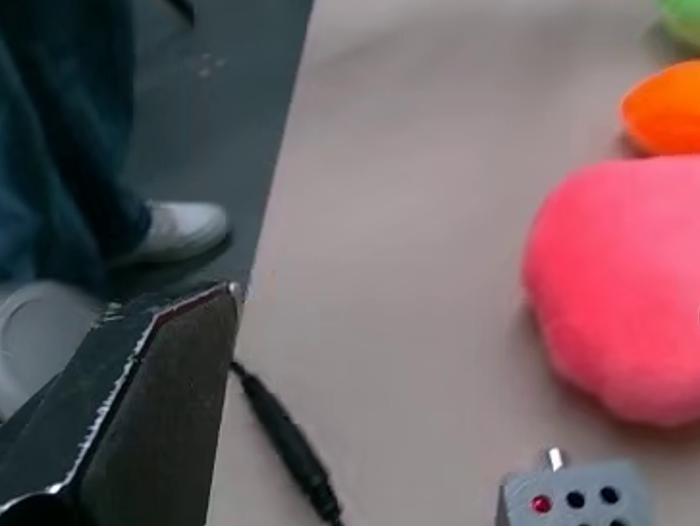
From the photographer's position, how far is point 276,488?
0.256 meters

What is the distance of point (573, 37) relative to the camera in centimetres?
40.2

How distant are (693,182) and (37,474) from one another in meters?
0.242

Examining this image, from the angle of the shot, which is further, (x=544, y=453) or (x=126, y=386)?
(x=544, y=453)

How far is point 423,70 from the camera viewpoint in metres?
0.393

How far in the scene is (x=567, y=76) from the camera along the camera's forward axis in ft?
1.254

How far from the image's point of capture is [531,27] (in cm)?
41.1

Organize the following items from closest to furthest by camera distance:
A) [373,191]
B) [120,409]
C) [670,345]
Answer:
[120,409] < [670,345] < [373,191]

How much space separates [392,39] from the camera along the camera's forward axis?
1.349 feet

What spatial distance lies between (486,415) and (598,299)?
0.058 meters

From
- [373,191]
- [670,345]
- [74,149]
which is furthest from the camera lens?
[74,149]

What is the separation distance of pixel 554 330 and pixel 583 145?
0.134 meters

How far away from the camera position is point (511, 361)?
276 mm

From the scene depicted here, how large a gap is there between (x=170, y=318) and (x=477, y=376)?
206 millimetres

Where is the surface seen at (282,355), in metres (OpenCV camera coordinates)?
(-0.025, 0.034, 0.286)

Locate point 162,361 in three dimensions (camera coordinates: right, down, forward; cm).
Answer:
(-1.8, 1.0, 7.7)

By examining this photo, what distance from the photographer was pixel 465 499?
0.246 meters

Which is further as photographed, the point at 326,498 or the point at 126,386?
the point at 326,498

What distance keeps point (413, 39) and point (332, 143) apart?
91 millimetres

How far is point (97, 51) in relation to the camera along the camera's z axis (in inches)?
39.47

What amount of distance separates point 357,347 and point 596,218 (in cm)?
9.9

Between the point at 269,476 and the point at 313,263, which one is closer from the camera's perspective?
the point at 269,476

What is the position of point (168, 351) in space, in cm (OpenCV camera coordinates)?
(-1.8, 0.9, 7.9)
